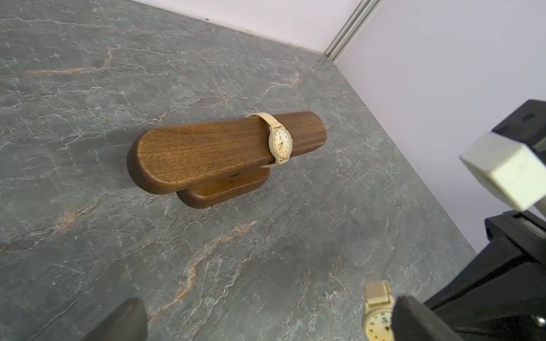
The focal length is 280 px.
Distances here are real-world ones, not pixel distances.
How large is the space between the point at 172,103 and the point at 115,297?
0.759ft

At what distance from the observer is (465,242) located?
613 mm

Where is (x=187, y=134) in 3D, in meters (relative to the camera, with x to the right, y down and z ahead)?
(-0.072, -0.029, 0.234)

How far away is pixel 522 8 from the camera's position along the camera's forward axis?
57.1cm

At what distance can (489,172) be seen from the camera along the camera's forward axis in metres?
0.135

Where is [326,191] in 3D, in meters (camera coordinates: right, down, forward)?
(0.083, 0.030, 0.445)

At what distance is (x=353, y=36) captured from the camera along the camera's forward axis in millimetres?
826

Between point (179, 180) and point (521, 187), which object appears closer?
point (521, 187)

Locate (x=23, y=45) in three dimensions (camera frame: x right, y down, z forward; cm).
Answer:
(-27.6, -13.0, 29.4)

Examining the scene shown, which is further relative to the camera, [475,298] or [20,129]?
[20,129]

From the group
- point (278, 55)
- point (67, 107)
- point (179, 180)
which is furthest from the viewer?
point (278, 55)

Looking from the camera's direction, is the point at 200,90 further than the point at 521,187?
Yes

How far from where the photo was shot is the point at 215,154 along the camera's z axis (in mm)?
246

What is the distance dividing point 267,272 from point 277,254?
0.084ft

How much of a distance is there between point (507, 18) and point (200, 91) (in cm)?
64.9

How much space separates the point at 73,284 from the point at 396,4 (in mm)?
871

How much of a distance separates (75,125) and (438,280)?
0.555 meters

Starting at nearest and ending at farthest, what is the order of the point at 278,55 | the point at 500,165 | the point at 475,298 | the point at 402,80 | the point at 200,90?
1. the point at 500,165
2. the point at 475,298
3. the point at 200,90
4. the point at 278,55
5. the point at 402,80

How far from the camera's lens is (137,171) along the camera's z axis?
0.203 metres

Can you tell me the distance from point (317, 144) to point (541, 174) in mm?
245

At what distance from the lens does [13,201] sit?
0.706 ft

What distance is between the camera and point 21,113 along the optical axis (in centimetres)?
25.5

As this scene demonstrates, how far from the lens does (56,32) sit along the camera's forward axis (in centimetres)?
32.8
